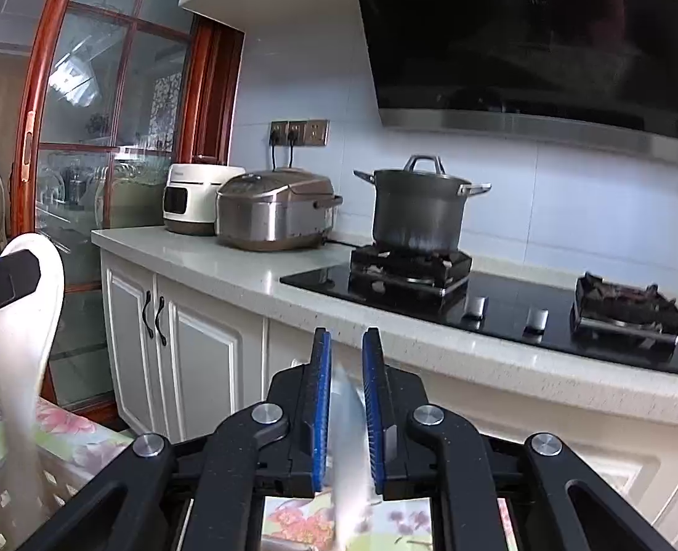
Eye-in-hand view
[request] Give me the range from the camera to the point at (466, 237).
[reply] 101.9 cm.
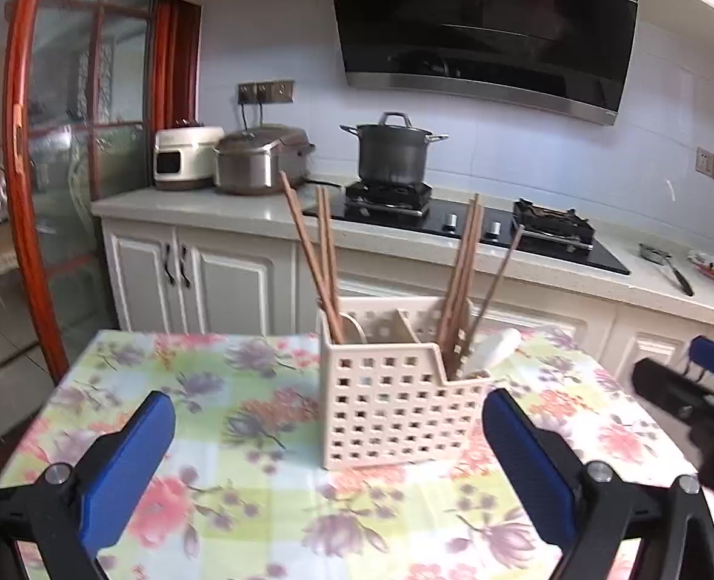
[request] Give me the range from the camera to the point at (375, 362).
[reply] 27.8 cm.
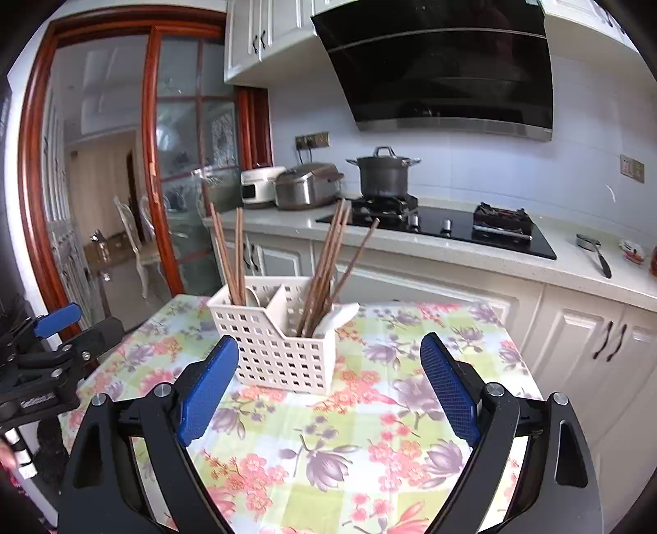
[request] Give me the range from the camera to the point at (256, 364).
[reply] 32.0 cm.
